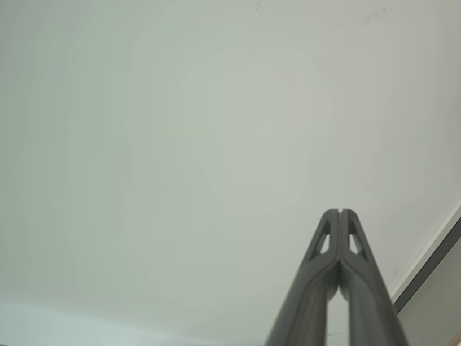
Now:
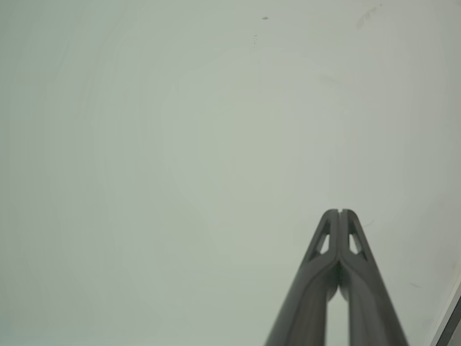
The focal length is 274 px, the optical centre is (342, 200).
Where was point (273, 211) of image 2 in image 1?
[234, 182]
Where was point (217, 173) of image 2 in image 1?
[182, 128]
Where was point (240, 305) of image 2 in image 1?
[174, 273]
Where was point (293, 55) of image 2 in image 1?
[294, 29]
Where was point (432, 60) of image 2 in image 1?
[425, 75]
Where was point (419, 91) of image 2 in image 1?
[406, 100]
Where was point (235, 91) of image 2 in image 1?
[223, 47]
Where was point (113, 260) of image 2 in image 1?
[39, 196]
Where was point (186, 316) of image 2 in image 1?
[110, 274]
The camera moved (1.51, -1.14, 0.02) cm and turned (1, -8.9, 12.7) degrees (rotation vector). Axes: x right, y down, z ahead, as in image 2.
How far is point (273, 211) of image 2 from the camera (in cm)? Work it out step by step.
Match in image 1: (234, 182)
Lens distortion: small
Without the rotation = (234, 182) rotated by (-1, 8.9, -12.7) degrees = (280, 206)
Disparity in x = 280 - 273 = 7 px, too small to triangulate
Depth by eye ≈ 63.0 cm
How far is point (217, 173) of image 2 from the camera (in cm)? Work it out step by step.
Match in image 1: (182, 128)
Lens distortion: small
Without the rotation = (182, 128) rotated by (-1, 8.9, -12.7) degrees = (225, 168)
Disparity in x = 225 - 217 = 8 px, too small to triangulate
Depth by eye ≈ 57.7 cm
